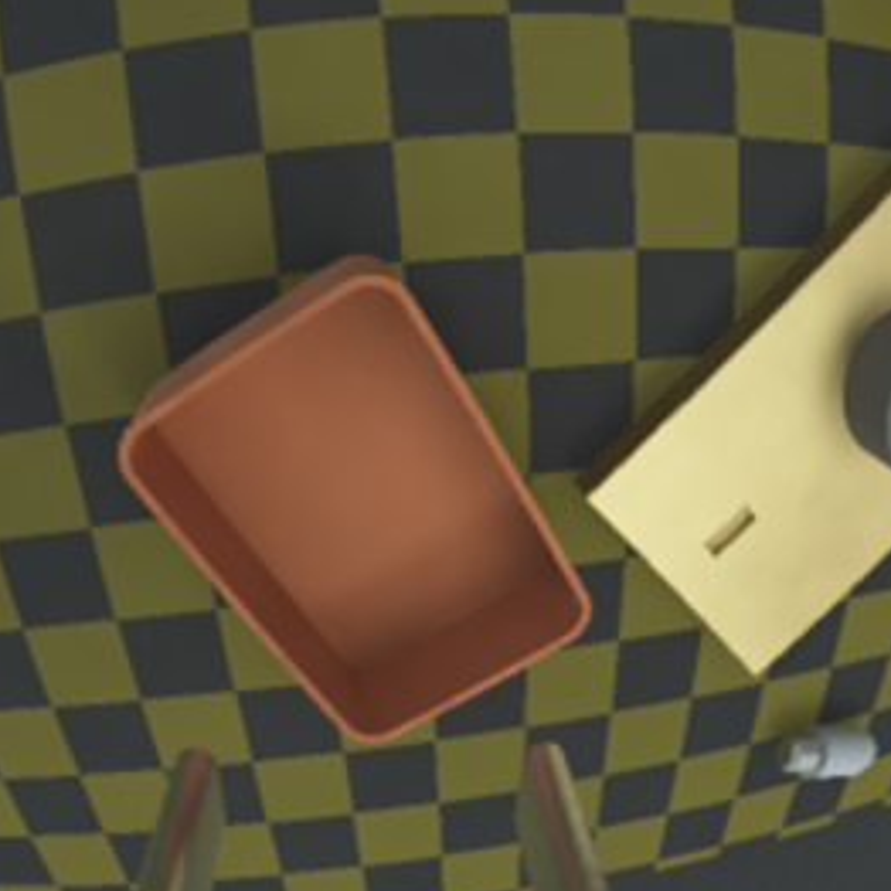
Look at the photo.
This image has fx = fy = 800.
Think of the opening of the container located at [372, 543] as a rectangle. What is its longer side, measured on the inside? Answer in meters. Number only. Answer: 0.10
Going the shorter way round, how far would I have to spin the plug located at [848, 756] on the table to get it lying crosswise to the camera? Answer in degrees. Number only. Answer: 12
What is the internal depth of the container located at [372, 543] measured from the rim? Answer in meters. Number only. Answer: 0.03
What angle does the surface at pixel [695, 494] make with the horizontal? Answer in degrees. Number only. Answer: 0
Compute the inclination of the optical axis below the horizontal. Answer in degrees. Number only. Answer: 67
